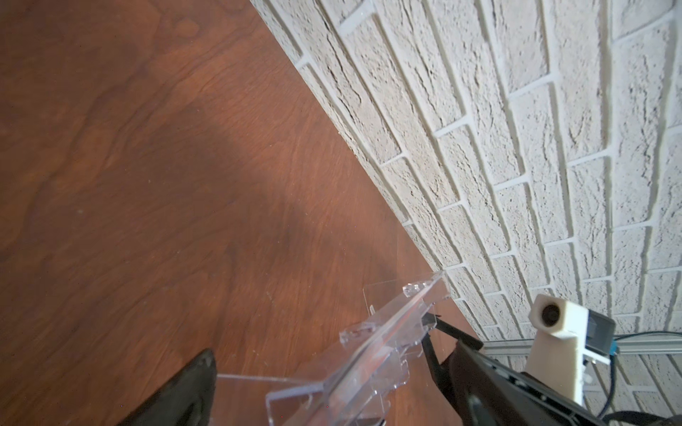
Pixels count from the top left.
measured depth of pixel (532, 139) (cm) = 33
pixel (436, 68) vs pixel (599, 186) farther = pixel (599, 186)
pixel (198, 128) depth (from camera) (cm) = 18
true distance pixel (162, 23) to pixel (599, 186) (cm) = 57
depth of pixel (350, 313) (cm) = 26
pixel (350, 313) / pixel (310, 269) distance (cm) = 7
